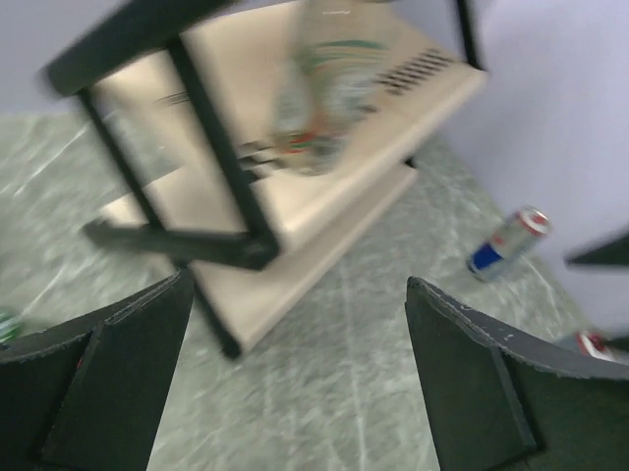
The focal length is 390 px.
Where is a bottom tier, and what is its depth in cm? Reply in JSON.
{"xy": [252, 299], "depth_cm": 45.3}
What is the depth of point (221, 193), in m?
0.270
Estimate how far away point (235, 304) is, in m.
0.443
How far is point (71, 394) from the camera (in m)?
0.077
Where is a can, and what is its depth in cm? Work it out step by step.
Position in the image: (525, 228)
Edge pixels: (472, 272), (542, 213)
Span in pixels = sqrt((542 - 472)**2 + (272 - 213)**2) = 92 px
True span ~ 13.6 cm
Distance = focal length * true span / span in pixels = 390 * 13.6 / 92 = 57.7 cm
